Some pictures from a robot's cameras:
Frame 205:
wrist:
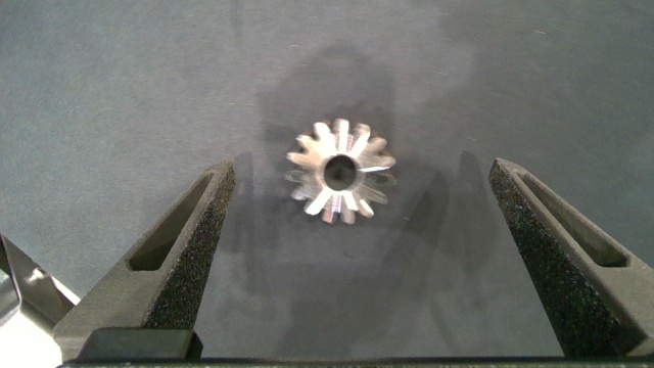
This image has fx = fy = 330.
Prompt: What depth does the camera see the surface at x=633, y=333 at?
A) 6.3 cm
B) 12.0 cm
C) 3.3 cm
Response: A)

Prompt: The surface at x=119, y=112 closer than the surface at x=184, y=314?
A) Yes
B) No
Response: B)

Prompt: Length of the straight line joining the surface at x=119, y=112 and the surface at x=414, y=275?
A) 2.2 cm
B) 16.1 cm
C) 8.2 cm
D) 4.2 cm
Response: B)

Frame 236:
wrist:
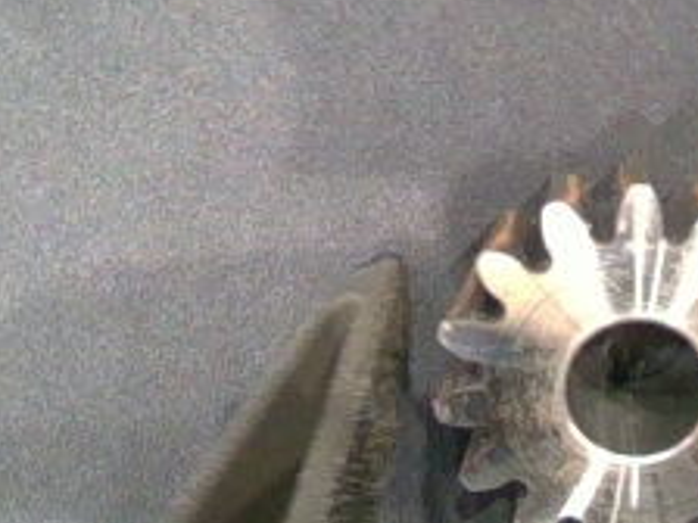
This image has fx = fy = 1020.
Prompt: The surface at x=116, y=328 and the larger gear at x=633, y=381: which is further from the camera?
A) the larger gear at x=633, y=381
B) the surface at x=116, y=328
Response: B)

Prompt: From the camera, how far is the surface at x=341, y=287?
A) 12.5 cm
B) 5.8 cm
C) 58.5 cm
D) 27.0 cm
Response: A)

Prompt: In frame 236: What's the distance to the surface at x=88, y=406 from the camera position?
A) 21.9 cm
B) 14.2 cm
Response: B)

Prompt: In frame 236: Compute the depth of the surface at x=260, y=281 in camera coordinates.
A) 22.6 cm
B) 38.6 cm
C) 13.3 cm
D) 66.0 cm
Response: C)

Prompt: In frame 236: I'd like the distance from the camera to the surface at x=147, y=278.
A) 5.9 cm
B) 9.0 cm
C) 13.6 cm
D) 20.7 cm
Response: C)

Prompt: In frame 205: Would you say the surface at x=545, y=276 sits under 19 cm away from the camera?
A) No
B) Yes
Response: B)

